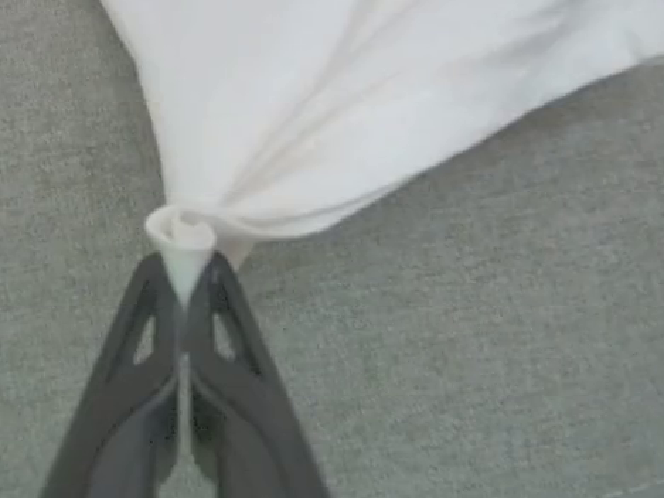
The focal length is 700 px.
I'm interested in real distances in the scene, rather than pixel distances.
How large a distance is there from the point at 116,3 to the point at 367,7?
0.06 m

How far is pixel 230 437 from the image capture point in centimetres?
7.5

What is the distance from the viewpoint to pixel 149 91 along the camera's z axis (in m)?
0.15

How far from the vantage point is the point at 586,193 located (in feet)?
0.58

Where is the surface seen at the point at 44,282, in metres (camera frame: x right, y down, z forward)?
(-0.066, 0.008, 0.150)

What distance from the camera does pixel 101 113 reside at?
161mm

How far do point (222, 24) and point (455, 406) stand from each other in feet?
0.33

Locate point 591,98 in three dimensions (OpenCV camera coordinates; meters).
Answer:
(0.060, -0.036, 0.183)

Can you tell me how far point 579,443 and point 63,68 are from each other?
5.79 inches

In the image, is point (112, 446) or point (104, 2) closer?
point (112, 446)

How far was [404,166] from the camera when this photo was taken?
0.15 metres

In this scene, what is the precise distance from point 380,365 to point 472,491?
32mm

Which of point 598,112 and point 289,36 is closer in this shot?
point 289,36

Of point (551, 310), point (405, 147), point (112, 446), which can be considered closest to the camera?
point (112, 446)

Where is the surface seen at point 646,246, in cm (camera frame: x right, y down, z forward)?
(6.9, -0.1, 17.7)

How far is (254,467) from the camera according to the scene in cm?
7.1

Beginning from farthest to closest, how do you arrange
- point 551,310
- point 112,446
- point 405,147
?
point 551,310 > point 405,147 > point 112,446

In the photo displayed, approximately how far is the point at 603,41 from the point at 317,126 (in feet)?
0.23

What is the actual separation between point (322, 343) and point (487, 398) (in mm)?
37

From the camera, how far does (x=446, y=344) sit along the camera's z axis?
165 millimetres

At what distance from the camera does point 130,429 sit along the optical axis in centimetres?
7.2

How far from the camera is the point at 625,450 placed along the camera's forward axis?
16.7cm
